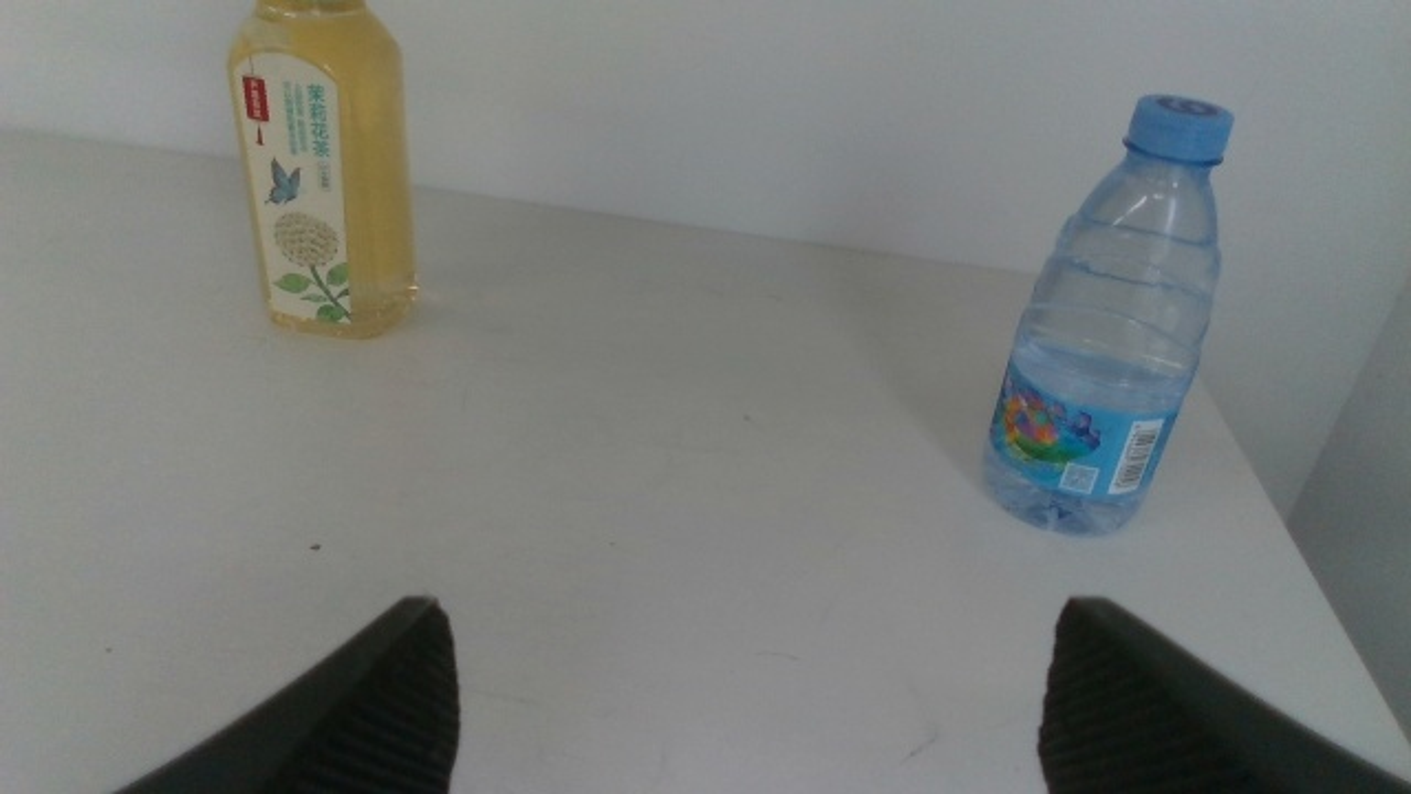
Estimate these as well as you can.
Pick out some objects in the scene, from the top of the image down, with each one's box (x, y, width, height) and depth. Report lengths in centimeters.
- yellow juice bottle: [227, 0, 190, 337], 39.8 cm
- blue water bottle: [985, 95, 247, 441], 36.1 cm

